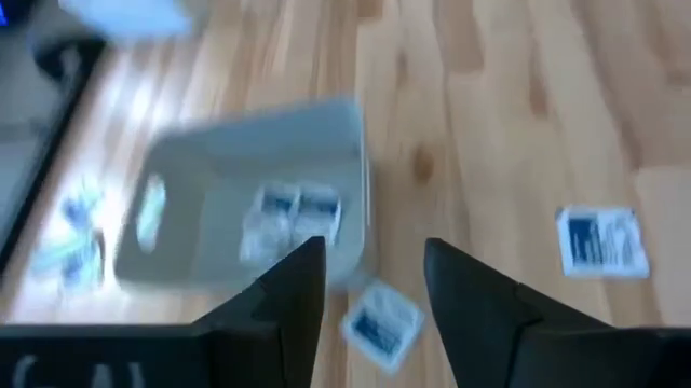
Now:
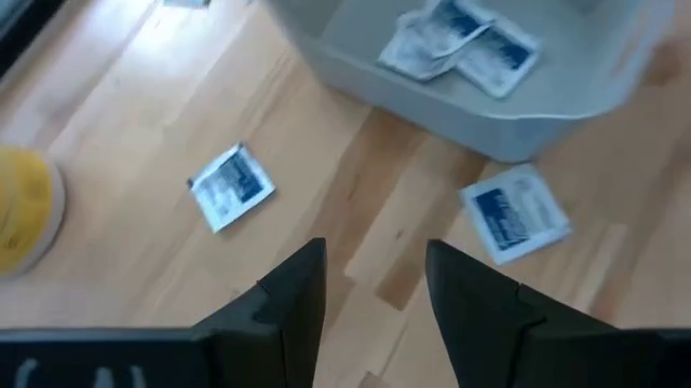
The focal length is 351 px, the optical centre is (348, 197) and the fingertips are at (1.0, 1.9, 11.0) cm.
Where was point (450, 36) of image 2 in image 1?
[279, 213]
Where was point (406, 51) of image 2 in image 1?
[255, 242]
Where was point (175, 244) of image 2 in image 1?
out of view
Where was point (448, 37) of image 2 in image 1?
[278, 215]
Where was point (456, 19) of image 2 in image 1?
[277, 201]
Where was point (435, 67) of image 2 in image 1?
[279, 243]
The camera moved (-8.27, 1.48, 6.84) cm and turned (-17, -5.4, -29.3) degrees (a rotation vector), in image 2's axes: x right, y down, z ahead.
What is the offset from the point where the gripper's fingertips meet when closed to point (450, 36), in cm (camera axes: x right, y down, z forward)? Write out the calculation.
Match in image 1: (279, 213)
Lens distortion: small
With the camera's turn undone = (279, 213) rotated by (17, 5.4, 29.3) degrees = (337, 83)
Disparity in x = 337 - 450 = -113 px
Pixels from centre = 337 - 348 = -11 px
Depth = (focal length × move right - pixels from centre × move ahead) / disparity = (351 × (-8.27) - (-11) × 6.84) / (-113) = (-2902.77 - (-75.24)) / (-113) = -2827.53 / (-113) = 25.0 cm
Right of the camera ≈ 7.4 cm
Down from the camera ≈ -11.6 cm
From the fingertips = (right, down, depth) - fingertips = (7.4, -11.6, 25.0) - (1.0, 1.9, 11.0) = (6.4, -13.5, 14.0) cm
Between the fingers? no
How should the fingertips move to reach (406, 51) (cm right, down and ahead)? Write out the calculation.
Match in image 1: (255, 242)
Lens distortion: small
With the camera's turn undone = (255, 242) rotated by (17, 5.4, 29.3) degrees = (303, 98)
Disparity in x = 303 - 406 = -103 px
Pixels from centre = 303 - 348 = -45 px
Depth = (focal length × move right - pixels from centre × move ahead) / disparity = (351 × (-8.27) - (-45) × 6.84) / (-103) = (-2902.77 - (-307.8)) / (-103) = -2594.97 / (-103) = 25.2 cm
Right of the camera = (x - centre x) × depth / focal length = (406 - 348) × 25.2 / 351 = 4.2 cm
Down from the camera = (y - centre y) × depth / focal length = (51 - 197) × 25.2 / 351 = -10.5 cm
From the fingertips = (right, down, depth) - fingertips = (4.2, -10.5, 25.2) - (1.0, 1.9, 11.0) = (3.2, -12.4, 14.2) cm
Between the fingers? no
